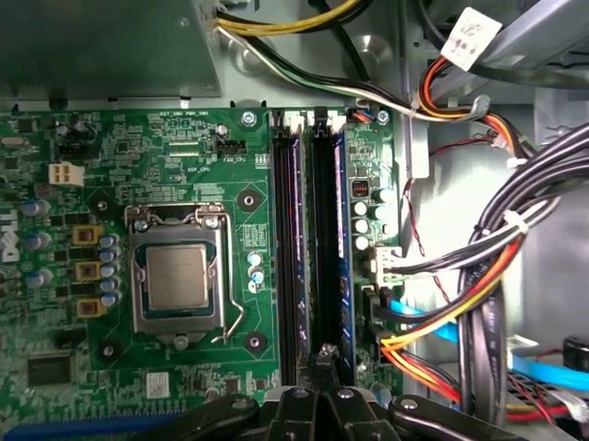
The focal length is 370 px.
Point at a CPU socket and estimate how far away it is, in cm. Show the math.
Pixel: (179, 277)
Opposite edges: (177, 204), (185, 347)
Span in pixels = √((185 − 177)² + (347 − 204)²) = 143 px
Physical span ≈ 7.4 cm
Distance = focal length × physical span / span in pixels = 370 × 7.4 / 143 = 19.1 cm
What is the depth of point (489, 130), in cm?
21.6
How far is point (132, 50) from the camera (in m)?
0.143
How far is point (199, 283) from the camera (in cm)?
18.6
